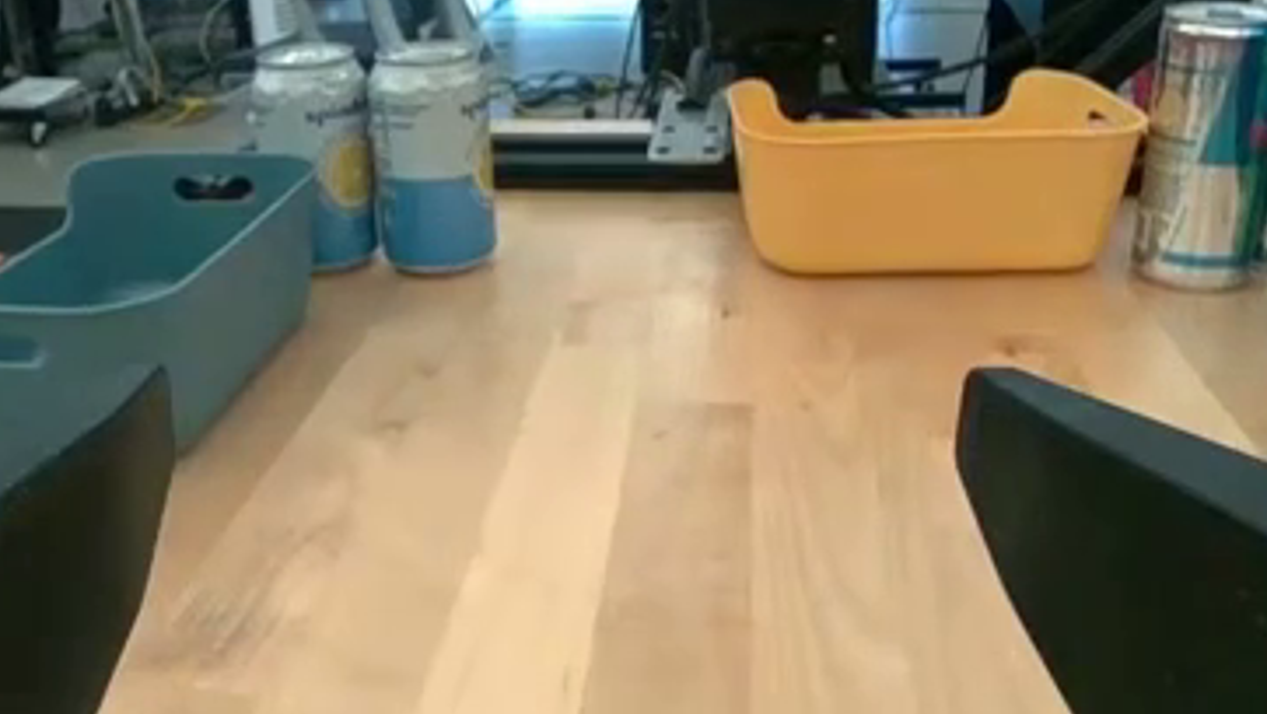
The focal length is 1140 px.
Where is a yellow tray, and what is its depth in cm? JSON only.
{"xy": [880, 197], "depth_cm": 59.4}
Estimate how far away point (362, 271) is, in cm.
66.3
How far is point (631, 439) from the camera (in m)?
0.471
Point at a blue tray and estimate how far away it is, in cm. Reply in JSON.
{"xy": [187, 215], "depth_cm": 60.2}
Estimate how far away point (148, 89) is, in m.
4.307
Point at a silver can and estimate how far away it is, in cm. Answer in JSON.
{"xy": [306, 103], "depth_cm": 62.0}
